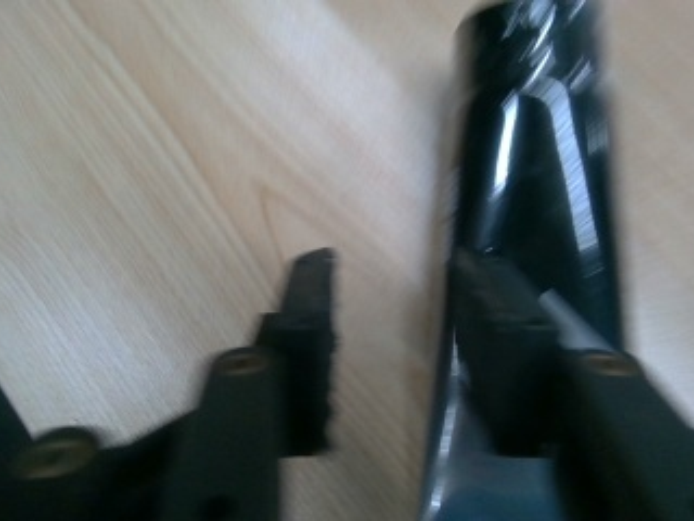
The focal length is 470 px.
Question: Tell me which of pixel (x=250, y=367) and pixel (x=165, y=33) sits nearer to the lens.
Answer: pixel (x=250, y=367)

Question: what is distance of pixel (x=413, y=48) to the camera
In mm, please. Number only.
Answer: 151

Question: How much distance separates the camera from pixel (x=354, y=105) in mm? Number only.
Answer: 150

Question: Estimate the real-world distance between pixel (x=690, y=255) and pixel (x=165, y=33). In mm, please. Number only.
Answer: 180

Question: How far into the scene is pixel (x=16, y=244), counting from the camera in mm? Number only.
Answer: 153

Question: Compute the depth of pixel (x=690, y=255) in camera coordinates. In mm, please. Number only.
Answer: 134

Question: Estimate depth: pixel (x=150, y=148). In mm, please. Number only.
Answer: 154

